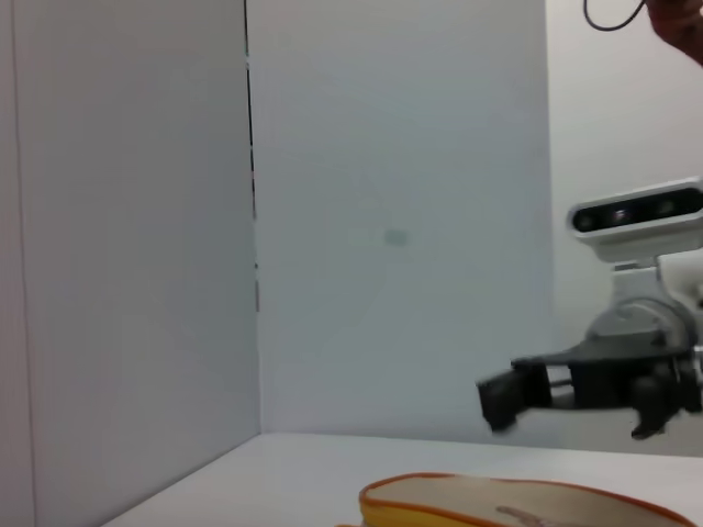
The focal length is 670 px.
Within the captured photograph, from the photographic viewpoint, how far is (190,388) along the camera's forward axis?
0.79m

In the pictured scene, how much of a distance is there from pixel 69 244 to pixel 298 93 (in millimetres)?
418

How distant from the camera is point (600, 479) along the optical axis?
68.9 centimetres

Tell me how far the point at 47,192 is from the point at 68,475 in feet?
0.83

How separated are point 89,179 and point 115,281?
0.341ft

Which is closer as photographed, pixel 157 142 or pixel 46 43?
pixel 46 43

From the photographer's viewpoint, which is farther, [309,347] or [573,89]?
[573,89]

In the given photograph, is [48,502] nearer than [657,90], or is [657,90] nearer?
[48,502]

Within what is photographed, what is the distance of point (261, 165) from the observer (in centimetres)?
94.0

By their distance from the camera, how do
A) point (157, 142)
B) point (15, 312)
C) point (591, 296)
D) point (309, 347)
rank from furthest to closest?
point (591, 296) > point (309, 347) > point (157, 142) > point (15, 312)

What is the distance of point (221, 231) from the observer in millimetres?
869

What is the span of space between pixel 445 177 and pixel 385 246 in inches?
4.67

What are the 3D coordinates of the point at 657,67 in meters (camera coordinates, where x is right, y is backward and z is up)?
(0.616, -1.329, 0.392)

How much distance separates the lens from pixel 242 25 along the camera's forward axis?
0.95 m

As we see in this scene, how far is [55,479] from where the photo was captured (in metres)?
0.59

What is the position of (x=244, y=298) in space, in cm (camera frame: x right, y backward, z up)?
(-13.6, -91.5, -4.3)

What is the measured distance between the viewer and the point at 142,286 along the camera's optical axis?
71.5 centimetres

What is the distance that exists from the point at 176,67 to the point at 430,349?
1.531 ft

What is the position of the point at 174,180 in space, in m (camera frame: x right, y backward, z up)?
(-0.197, -0.780, 0.100)

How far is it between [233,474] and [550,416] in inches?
15.20

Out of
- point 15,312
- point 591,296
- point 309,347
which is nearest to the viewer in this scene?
point 15,312

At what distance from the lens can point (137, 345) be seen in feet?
2.30

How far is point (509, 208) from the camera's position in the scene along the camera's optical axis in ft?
2.73
